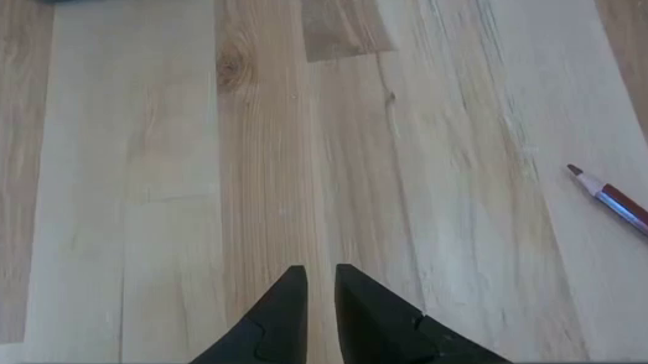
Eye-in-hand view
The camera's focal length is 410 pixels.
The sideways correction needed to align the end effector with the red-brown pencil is 11.6 cm to the right.
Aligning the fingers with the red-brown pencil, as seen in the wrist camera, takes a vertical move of 0.7 cm up.
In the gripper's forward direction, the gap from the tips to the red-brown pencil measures 5.5 cm.
